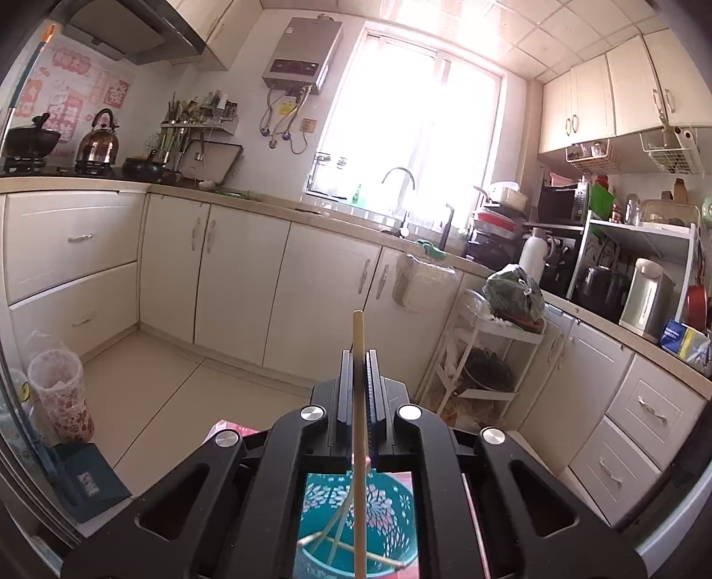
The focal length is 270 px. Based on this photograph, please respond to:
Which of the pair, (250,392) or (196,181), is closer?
(250,392)

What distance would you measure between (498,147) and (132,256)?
2.280 metres

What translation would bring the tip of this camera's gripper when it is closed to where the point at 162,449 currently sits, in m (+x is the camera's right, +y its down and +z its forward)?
(-0.655, 0.511, 0.515)

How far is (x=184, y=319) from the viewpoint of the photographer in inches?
44.98

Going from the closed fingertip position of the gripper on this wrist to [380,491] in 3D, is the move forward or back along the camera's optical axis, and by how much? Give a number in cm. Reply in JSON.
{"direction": "forward", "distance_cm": 9.8}

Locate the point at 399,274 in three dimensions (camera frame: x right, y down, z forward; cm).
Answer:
(18.0, -6.2, 107.5)

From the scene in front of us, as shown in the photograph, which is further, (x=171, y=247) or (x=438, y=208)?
(x=438, y=208)

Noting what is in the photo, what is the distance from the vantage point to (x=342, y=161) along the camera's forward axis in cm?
156.2

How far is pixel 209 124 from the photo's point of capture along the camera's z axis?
49.78 inches

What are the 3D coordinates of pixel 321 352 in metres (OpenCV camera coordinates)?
(-0.147, 0.278, 1.192)

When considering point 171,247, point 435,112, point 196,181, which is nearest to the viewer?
point 171,247

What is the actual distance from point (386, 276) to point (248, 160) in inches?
44.87

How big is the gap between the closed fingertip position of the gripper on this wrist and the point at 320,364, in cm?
113.1

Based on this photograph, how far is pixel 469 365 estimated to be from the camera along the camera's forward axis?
1093mm

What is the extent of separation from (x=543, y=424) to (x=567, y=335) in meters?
0.372

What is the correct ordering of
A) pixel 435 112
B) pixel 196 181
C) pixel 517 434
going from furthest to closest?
pixel 435 112 > pixel 196 181 > pixel 517 434

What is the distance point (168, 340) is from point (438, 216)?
1.748 metres

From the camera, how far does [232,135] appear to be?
1421 mm

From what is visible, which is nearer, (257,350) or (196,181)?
(257,350)

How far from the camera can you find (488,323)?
89.3 cm

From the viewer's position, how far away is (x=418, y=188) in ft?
5.308

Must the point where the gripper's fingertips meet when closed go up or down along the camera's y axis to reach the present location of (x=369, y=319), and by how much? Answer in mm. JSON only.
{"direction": "down", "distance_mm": 90}

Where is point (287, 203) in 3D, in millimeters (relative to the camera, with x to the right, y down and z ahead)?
(-376, -485, 1457)

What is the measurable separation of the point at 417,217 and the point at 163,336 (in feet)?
5.371

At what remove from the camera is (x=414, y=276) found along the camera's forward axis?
97.5 cm

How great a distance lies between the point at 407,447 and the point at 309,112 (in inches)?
70.42

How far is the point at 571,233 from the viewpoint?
3.506ft
